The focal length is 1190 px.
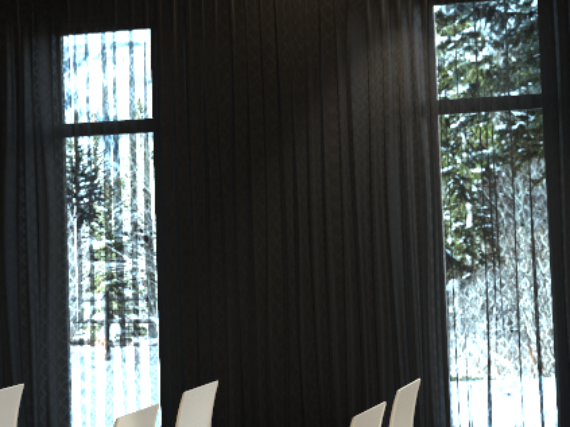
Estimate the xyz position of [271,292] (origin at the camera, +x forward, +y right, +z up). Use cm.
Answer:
(798, -8, -52)

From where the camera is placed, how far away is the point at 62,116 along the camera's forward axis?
27.9 feet

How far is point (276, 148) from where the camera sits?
8.12m

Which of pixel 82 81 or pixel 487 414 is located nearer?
pixel 487 414

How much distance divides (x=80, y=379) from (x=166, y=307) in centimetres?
82

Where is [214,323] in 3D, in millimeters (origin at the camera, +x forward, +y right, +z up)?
(8157, -462, -737)

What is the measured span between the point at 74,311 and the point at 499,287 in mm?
2979

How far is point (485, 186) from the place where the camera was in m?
7.52

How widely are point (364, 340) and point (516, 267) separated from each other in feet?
3.63

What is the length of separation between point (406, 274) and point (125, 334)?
200 cm

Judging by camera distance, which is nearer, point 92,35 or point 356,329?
point 356,329

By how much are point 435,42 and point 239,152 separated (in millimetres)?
1512

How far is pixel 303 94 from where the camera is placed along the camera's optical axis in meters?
8.08

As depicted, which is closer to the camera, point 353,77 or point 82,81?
point 353,77

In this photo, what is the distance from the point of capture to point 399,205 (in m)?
7.84

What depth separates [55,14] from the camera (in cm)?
850

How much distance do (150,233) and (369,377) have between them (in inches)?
70.5

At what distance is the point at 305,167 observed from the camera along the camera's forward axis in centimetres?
807

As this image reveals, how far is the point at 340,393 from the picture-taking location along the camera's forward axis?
25.8 ft

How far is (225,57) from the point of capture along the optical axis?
8.19 meters

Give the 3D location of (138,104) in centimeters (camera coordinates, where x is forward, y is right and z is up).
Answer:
(837, -101, 76)
